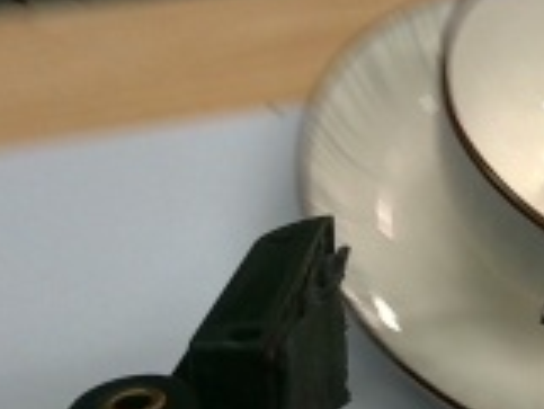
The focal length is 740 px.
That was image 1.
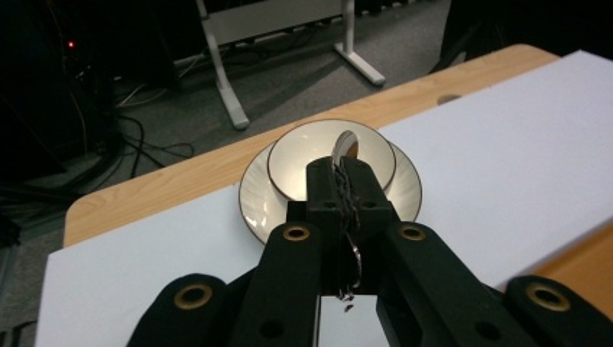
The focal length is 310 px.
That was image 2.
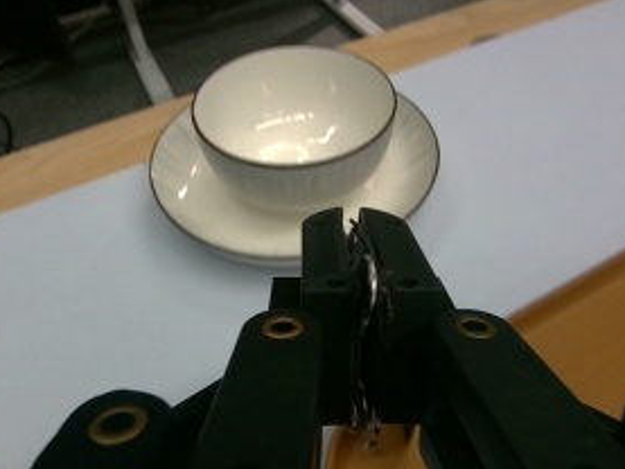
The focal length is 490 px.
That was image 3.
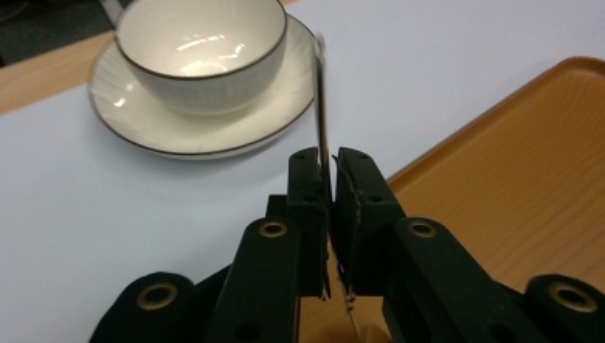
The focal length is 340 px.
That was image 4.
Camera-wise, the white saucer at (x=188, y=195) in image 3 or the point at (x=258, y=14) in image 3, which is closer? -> white saucer at (x=188, y=195) in image 3
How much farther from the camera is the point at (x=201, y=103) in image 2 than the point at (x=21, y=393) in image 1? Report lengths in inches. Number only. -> 55.4
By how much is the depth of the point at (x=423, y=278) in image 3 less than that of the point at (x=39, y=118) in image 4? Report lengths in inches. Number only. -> 7.2
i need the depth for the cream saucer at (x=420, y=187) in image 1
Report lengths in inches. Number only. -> 8.9
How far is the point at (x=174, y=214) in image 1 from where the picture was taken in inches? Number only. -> 9.6
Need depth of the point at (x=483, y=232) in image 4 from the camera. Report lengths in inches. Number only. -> 8.7
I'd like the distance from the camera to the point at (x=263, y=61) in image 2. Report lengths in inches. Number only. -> 73.6
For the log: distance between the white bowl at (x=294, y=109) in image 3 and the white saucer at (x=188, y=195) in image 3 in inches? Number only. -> 3.4
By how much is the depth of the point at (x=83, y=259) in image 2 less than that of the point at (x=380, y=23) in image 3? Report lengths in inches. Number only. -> 55.0
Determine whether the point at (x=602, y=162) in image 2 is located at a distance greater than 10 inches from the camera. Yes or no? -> yes
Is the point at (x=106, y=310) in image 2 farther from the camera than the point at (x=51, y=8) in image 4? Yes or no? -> no
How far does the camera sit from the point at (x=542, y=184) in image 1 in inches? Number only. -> 8.1
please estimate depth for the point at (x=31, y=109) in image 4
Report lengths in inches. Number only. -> 10.7
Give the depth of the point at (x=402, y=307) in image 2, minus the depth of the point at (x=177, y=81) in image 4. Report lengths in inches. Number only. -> -4.8
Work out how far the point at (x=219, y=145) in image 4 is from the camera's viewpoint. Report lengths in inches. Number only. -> 9.7
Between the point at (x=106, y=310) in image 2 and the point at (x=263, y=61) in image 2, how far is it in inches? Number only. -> 70.1
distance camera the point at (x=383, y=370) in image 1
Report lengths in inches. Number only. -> 8.1
